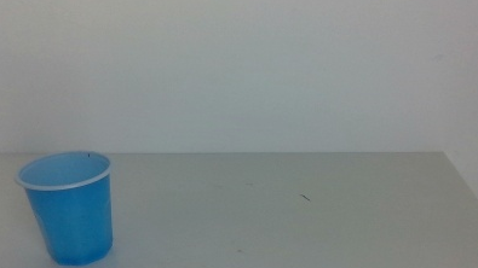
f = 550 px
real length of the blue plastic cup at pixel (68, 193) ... 9.1 centimeters.
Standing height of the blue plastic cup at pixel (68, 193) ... 7.6 centimeters.
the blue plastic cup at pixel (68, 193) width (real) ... 5.7 centimeters.
